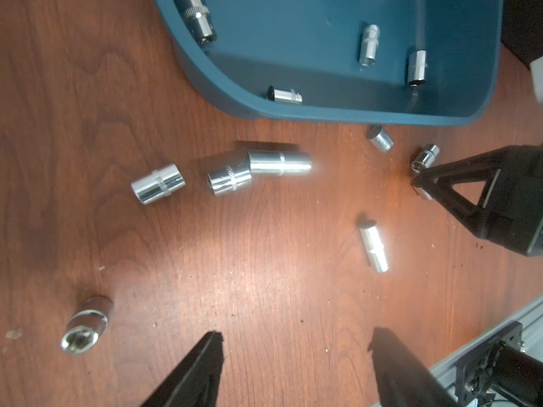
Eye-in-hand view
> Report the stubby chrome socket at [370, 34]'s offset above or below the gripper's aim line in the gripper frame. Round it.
Go 12cm up.
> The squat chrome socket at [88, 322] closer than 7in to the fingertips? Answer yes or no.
Yes
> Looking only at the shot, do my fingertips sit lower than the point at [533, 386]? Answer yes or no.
No.
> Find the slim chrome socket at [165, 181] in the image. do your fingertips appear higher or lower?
In the image, the fingertips appear lower than the slim chrome socket at [165, 181].
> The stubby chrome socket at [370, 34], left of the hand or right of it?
Pretty sure it's right.
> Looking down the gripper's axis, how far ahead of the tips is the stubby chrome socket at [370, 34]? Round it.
I'd say 17cm.
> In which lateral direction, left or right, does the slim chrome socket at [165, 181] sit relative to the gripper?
Left for the slim chrome socket at [165, 181].
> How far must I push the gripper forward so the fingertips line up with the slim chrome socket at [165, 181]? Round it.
About 6cm along the axis.
